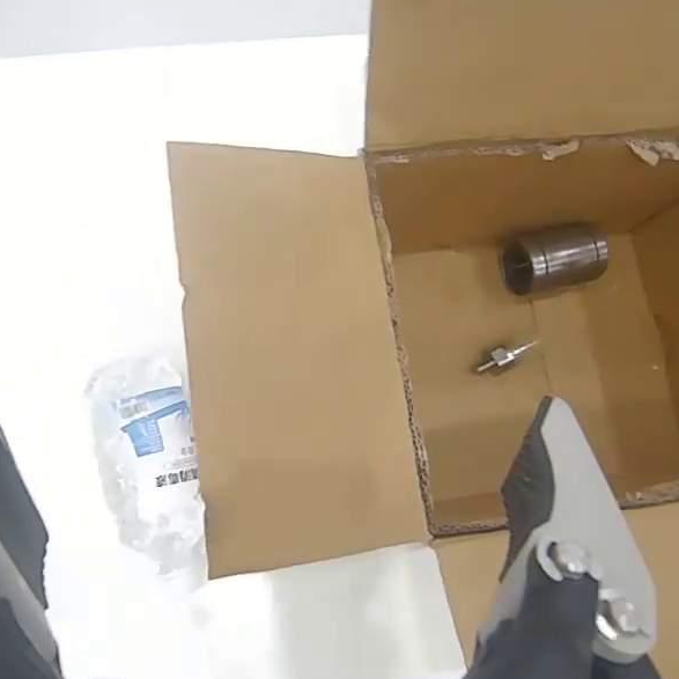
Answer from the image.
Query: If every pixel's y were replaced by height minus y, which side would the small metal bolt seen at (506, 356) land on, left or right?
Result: right
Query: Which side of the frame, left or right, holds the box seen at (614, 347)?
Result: right
